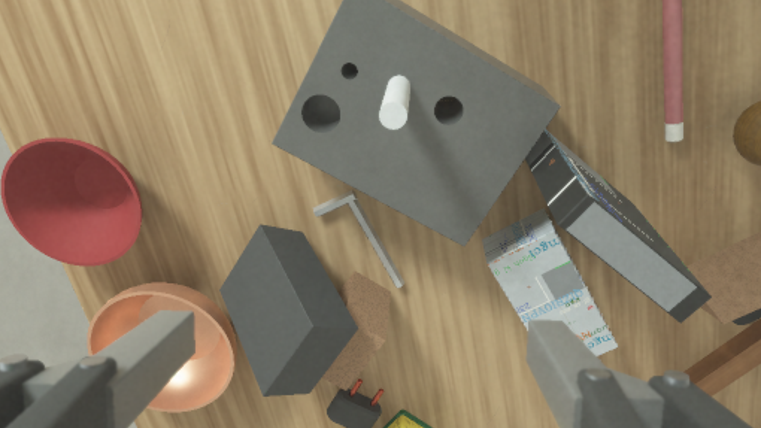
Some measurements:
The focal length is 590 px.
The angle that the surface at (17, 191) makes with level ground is 65 deg.
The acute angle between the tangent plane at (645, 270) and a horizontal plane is 0 deg.
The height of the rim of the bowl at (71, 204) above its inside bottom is 38 mm.
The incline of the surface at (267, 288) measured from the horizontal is 53 deg.
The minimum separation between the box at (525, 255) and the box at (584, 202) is 21 mm.
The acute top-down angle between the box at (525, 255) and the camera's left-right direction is 58 deg.
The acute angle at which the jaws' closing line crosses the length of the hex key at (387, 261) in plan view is 62 deg.
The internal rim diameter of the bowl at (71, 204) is 84 mm.
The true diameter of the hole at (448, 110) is 17 mm.
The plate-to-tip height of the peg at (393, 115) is 65 mm.
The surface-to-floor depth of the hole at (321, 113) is 22 mm.
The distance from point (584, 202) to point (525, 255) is 115 mm.
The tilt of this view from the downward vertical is 24 deg.
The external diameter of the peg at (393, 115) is 13 mm.
